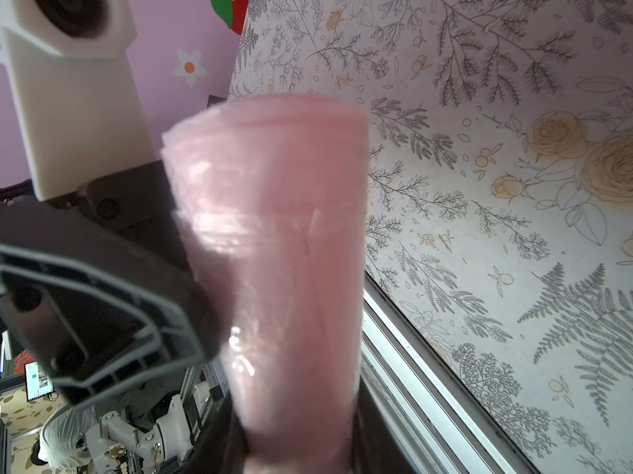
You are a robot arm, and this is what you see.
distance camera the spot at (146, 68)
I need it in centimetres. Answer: 45.0cm
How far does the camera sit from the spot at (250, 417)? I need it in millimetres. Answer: 68mm
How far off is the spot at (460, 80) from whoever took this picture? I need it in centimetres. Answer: 22.7cm
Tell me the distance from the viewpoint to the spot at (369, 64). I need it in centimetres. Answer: 28.2cm
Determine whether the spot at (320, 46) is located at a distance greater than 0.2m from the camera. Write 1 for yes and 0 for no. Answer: 1
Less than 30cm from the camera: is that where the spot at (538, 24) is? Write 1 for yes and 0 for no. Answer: 1
